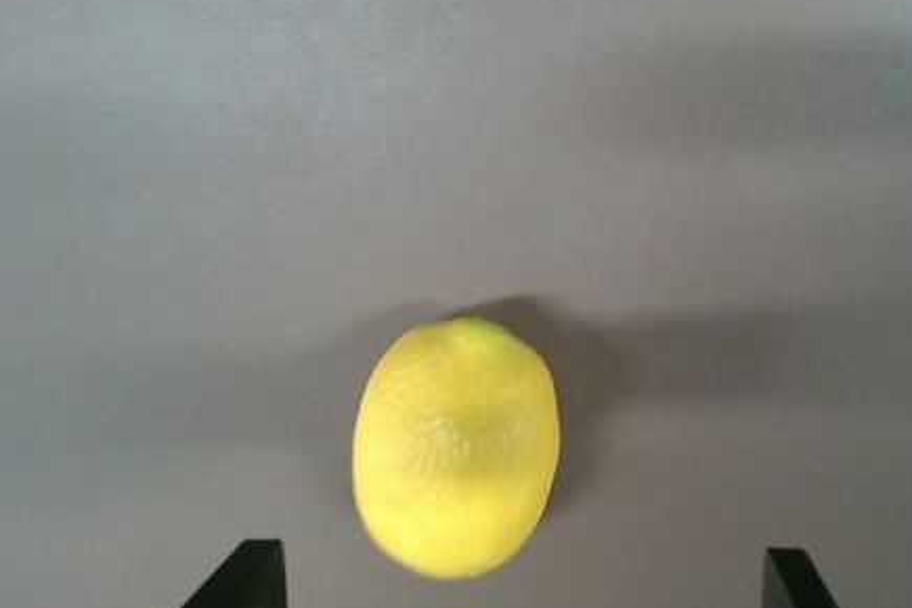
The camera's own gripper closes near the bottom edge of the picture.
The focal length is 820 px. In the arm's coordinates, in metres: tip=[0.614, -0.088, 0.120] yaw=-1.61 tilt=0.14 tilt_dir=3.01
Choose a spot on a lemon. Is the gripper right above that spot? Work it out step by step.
Lemon: at (456, 443)
Spot straight below the gripper: (544, 434)
Error right in the picture ≈ -0.024 m
Error up in the picture ≈ 0.003 m
Picture right, in the arm's axes = (cos(yaw), sin(yaw)) = (cos(-1.61), sin(-1.61)) = (-0.039, -0.999)
Picture up, in the arm's axes = (-sin(yaw), cos(yaw)) = (0.999, -0.039)
Move = error right × picture right + error up × picture up = -0.024 × (-0.039, -0.999) + 0.003 × (0.999, -0.039) = (0.004, 0.024) m
New position = tip + move = (0.614, -0.088) + (0.004, 0.024) = (0.618, -0.064) m
Distance to move = √(0.004² + 0.024²) = 0.024 m
Lined up (within 0.02 m)? 0.024 ≥ 0.02, so no
